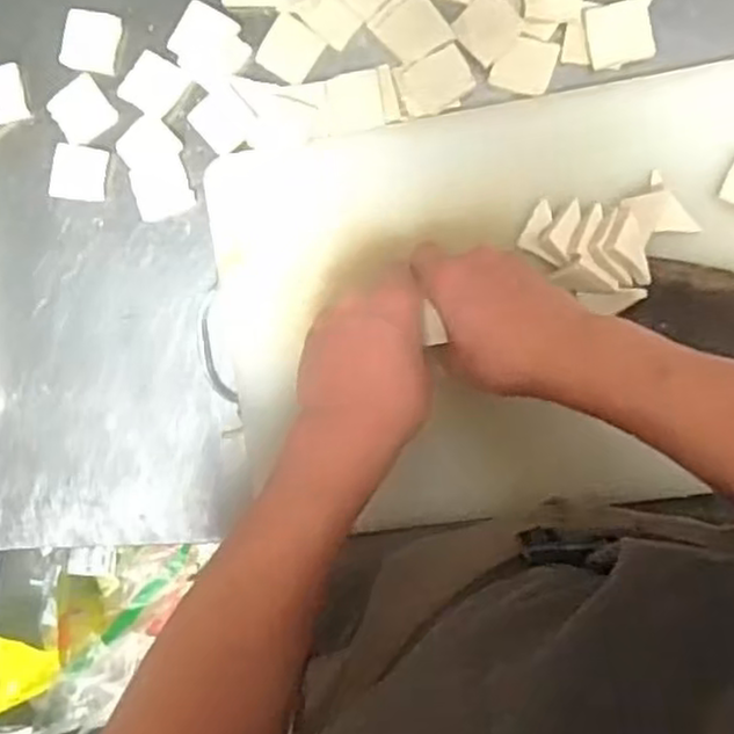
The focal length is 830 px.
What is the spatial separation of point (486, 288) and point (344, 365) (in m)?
0.09

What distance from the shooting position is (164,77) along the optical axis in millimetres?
631

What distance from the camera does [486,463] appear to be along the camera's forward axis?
63.7cm

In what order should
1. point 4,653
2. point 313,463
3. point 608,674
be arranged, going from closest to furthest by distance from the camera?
point 608,674 < point 313,463 < point 4,653

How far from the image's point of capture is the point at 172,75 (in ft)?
2.07

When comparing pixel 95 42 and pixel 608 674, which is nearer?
pixel 608 674

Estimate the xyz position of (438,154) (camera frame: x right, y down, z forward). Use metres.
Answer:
(0.052, -0.157, 0.611)

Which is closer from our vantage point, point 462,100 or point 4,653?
point 462,100

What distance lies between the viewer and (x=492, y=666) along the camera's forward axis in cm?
28.7

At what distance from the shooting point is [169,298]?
0.66 m

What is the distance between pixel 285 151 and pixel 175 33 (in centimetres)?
13.1

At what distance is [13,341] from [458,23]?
439mm

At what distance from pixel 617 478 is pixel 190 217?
1.222 feet

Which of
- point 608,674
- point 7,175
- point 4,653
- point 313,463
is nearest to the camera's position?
point 608,674

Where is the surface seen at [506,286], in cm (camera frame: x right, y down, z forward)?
(7.8, -4.6, 48.0)

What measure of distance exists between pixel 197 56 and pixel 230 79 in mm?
33

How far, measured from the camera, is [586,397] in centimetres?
45.4

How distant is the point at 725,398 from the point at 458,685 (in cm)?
20.8

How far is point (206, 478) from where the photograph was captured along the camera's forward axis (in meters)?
0.67

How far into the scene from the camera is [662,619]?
0.29m

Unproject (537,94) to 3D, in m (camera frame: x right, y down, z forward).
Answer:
(0.123, -0.199, 0.608)

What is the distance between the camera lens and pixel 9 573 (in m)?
0.92

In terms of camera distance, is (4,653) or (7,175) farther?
(4,653)
